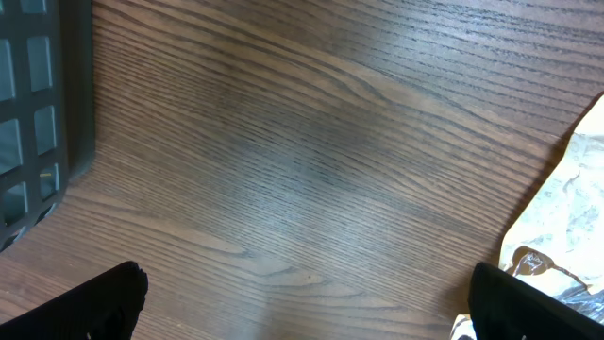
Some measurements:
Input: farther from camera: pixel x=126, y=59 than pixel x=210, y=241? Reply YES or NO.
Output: NO
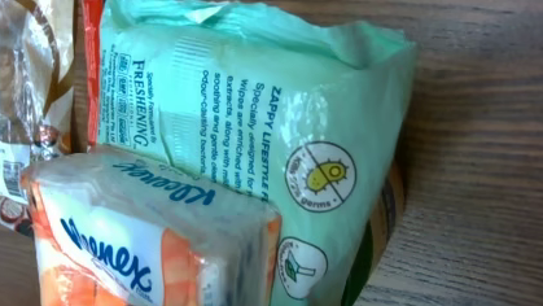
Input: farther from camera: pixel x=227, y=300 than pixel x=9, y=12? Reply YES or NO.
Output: NO
